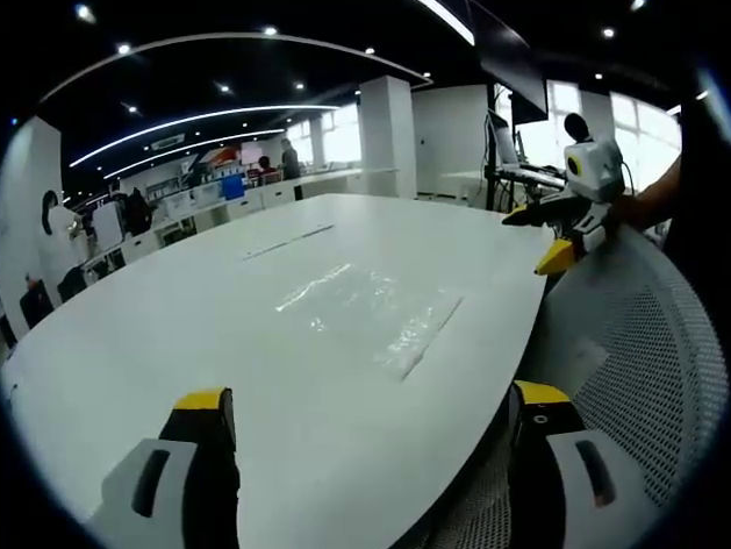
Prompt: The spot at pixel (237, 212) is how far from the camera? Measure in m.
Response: 2.29

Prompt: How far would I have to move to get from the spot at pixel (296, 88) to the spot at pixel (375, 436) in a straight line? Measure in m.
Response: 5.73

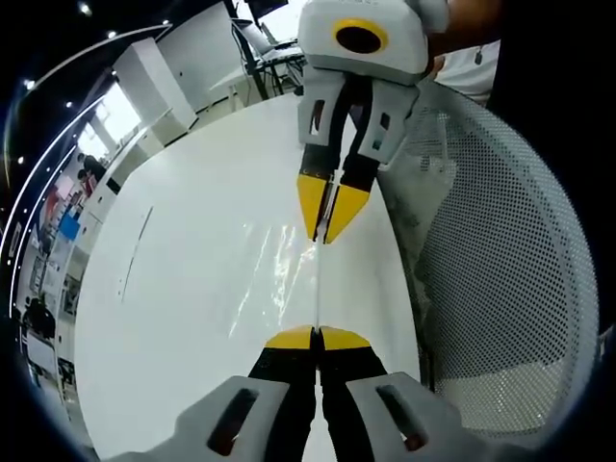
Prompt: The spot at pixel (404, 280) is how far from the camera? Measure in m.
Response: 0.21

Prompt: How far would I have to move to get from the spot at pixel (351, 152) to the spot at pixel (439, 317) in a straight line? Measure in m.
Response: 0.19

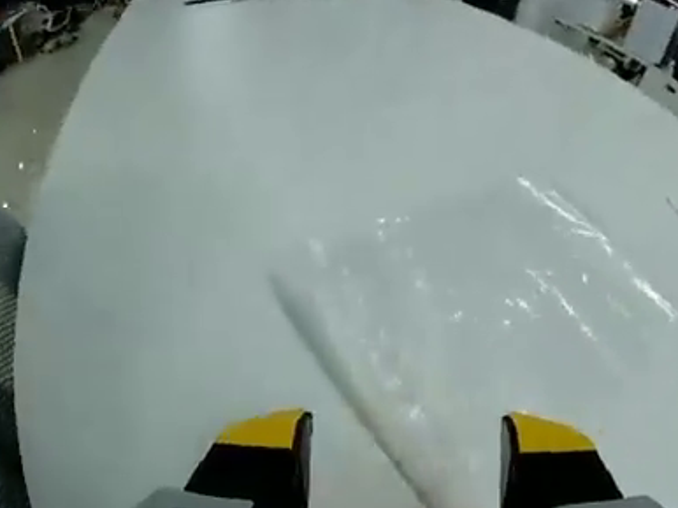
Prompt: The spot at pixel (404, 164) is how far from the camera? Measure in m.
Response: 0.29

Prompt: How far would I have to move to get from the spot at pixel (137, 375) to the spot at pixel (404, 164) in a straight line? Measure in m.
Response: 0.24

